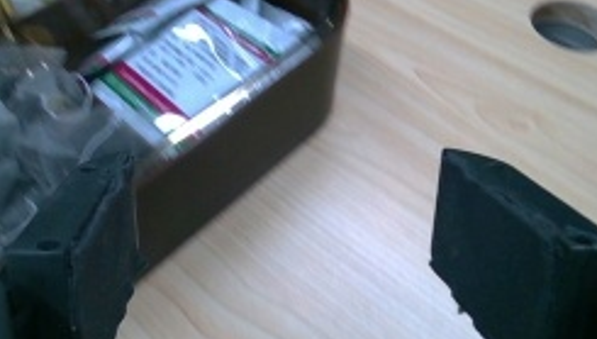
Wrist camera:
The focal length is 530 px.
(1) How far does the camera sit from the red-and-green printed packet at <181, 62> in cm? No need to be exact. Tell me briefly.
Solution: Maybe 23 centimeters.
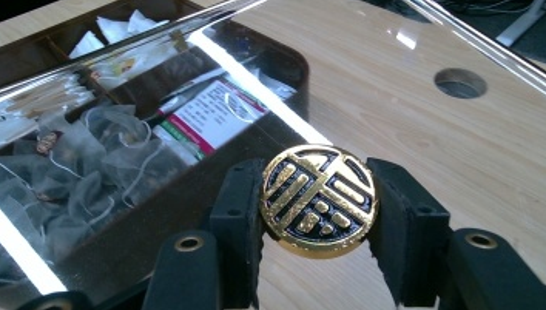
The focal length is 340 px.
(2) How far does the camera sit from the lid at <423, 68> in cm? No need to be exact. Tell me briefly.
Solution: Maybe 35 centimeters.
